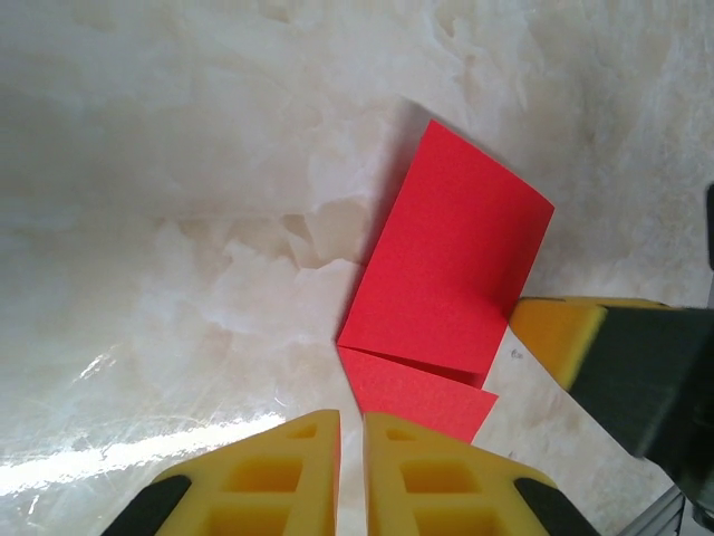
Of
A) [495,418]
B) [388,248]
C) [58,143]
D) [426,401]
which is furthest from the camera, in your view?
[495,418]

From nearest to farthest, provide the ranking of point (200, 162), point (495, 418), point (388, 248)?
point (200, 162) → point (388, 248) → point (495, 418)

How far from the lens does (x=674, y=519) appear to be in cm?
58.7

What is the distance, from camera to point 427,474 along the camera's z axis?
72 mm

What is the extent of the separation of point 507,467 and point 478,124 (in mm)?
186

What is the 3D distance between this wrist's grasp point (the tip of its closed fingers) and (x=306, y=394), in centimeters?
8.4

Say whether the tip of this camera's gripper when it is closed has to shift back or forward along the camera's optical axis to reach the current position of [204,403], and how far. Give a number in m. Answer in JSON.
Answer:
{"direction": "forward", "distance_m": 0.054}

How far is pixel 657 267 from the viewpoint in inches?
16.16

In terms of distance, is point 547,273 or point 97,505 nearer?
point 97,505

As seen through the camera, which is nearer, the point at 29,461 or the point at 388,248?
the point at 29,461

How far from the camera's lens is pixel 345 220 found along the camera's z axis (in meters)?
0.174

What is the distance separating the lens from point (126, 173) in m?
0.124

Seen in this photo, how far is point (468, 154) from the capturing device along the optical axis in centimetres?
19.1

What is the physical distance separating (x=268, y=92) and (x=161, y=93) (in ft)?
0.115

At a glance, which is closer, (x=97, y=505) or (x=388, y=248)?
(x=97, y=505)

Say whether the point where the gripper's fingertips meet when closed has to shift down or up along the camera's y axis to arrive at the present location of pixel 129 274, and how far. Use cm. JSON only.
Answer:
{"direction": "up", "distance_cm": 3.4}

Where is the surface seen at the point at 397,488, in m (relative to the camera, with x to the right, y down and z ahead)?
(0.007, 0.031, 0.062)

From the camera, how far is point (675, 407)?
0.157 m

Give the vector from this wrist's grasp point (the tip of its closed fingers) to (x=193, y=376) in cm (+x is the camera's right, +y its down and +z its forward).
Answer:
(-5.2, 0.0, 5.1)

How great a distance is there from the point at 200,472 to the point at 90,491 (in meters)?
0.092

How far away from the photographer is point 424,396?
203 mm

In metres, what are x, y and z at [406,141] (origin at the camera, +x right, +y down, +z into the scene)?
(0.024, -0.056, 0.188)

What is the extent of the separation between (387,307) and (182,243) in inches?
3.46

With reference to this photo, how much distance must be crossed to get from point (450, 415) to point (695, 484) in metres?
0.094

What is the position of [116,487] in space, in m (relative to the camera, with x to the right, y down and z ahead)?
(-0.072, 0.066, 0.134)

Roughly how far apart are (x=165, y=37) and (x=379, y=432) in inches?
4.79

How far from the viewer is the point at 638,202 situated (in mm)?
360
